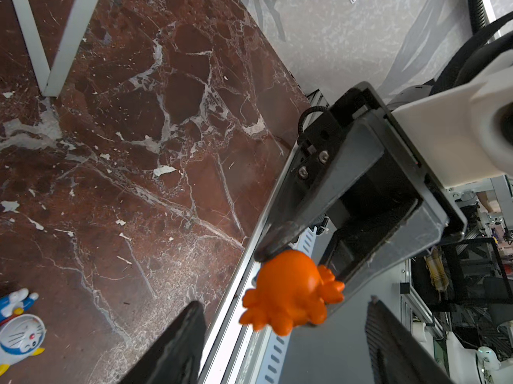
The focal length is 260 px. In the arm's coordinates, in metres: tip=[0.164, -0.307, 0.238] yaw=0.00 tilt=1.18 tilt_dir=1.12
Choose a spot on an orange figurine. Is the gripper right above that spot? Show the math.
Orange figurine: pixel (291, 296)
Going straight down, the gripper lands at: (283, 316)
Gap right in the picture ≈ 0.000 m
Gap up in the picture ≈ 0.006 m
Picture right, in the arm's axes = (cos(yaw), sin(yaw)) = (cos(0.00), sin(0.00)) = (1.000, 0.000)
Picture up, in the arm's axes = (-sin(yaw), cos(yaw)) = (0.000, 1.000)
Move = gap right × picture right + gap up × picture up = 0.000 × (1.000, 0.000) + 0.006 × (0.000, 1.000) = (0.000, 0.006) m
Goal = tip + move = (0.164, -0.307) + (0.000, 0.006) = (0.164, -0.301) m
Length of the move = √(0.000² + 0.006²) = 0.006 m
Lined up (within 0.02 m)? 0.006 < 0.02, so yes
